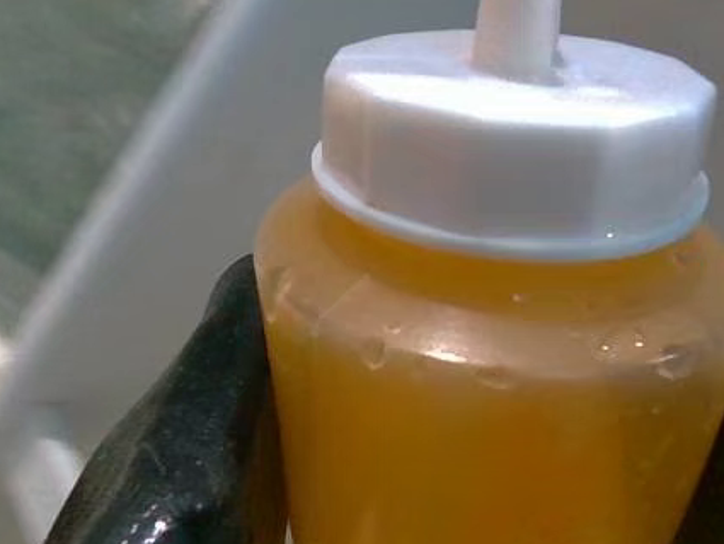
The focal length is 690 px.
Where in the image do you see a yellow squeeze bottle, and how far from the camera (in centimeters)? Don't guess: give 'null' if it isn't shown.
(494, 370), 5.4cm
